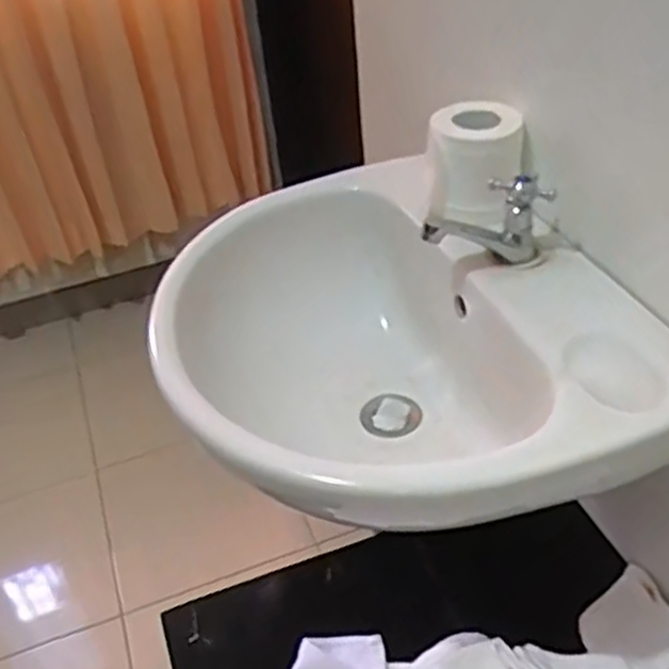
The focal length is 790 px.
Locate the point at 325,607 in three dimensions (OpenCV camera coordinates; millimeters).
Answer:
(-10, 306, 877)

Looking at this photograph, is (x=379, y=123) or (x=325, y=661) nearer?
(x=325, y=661)

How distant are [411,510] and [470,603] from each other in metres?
0.39

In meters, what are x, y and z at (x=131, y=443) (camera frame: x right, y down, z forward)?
(-0.478, 0.257, 1.845)

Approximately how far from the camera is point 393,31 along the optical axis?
1.22 metres

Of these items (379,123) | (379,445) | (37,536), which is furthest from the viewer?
(37,536)

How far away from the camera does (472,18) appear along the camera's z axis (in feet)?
4.21

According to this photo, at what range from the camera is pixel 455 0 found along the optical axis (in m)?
1.26

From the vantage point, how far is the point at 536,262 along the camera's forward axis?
0.75 meters

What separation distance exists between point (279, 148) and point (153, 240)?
0.47m

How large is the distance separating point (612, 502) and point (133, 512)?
1416 millimetres

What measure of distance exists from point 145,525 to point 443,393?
1.44 meters

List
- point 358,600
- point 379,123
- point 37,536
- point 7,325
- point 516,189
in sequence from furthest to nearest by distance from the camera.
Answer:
point 7,325
point 37,536
point 379,123
point 358,600
point 516,189

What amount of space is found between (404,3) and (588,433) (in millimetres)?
844

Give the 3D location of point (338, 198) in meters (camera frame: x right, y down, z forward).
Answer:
(0.004, -0.149, 0.868)

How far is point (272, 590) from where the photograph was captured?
33.99 inches

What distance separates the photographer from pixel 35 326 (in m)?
2.15

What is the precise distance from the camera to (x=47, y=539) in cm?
191.5

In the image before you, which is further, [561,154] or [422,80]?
[422,80]

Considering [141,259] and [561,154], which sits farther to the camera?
[141,259]

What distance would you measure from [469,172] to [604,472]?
0.33 meters

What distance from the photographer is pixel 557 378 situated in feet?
2.06

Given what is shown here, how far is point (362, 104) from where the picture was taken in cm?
125.2
